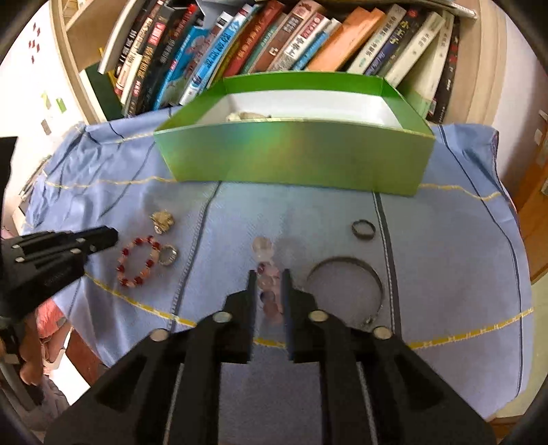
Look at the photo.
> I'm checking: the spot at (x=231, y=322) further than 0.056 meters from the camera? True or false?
true
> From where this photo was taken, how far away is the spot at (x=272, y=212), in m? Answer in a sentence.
The distance from the camera to the spot at (x=272, y=212) is 0.192 meters.
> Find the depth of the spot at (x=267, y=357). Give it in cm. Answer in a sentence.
The spot at (x=267, y=357) is at a depth of 11.9 centimeters.
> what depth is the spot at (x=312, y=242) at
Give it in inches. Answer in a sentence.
From the viewpoint of this photo, the spot at (x=312, y=242) is 6.6 inches away.
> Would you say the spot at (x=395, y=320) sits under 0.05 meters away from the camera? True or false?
false
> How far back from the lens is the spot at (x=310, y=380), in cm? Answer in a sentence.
The z-distance from the camera to the spot at (x=310, y=380) is 10.5 centimeters.
